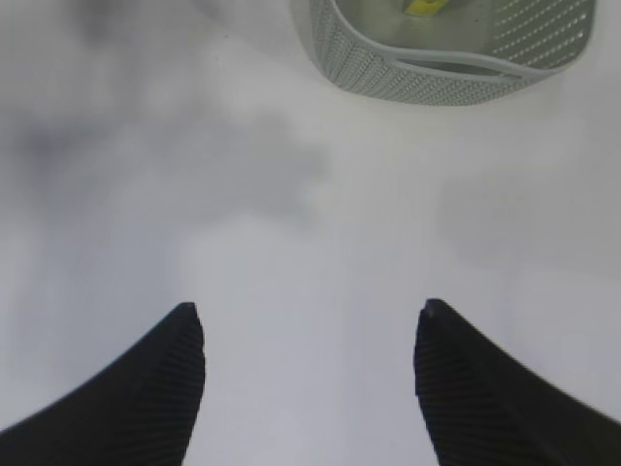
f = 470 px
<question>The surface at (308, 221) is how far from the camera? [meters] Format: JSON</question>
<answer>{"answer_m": 0.308}</answer>
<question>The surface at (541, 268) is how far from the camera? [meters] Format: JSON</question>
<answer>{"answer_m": 0.332}</answer>
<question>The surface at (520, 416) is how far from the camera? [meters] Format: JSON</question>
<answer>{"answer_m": 0.071}</answer>
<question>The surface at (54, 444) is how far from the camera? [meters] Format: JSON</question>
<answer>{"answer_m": 0.063}</answer>
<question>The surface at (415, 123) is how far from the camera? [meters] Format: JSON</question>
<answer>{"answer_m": 0.330}</answer>
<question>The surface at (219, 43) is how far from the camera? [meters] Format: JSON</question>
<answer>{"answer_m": 0.313}</answer>
